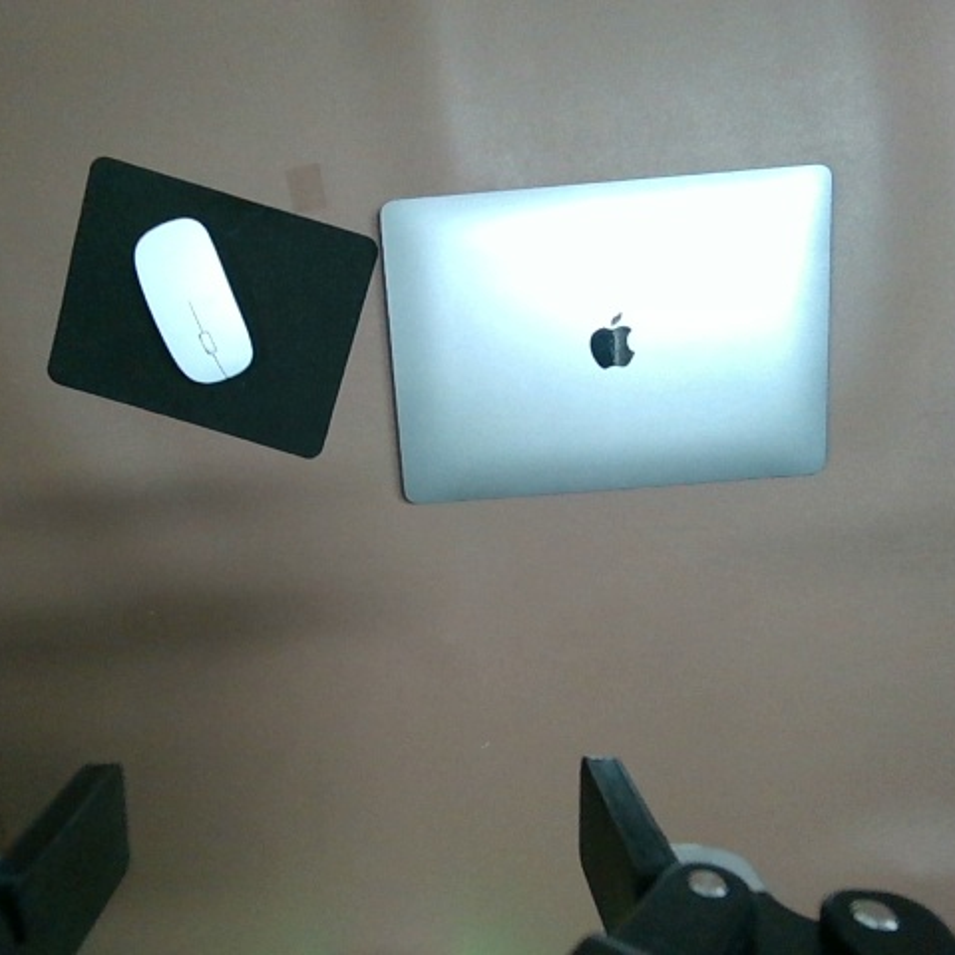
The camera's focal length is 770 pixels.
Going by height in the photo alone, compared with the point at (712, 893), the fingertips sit higher.
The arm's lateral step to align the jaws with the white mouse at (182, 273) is 142mm left.
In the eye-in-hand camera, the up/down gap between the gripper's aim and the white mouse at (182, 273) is 174mm up.
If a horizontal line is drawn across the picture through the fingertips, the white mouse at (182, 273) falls above it.
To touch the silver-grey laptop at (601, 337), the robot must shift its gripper 145mm right, 132mm up and 384mm forward.
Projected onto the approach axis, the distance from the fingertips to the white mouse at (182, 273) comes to 371mm.
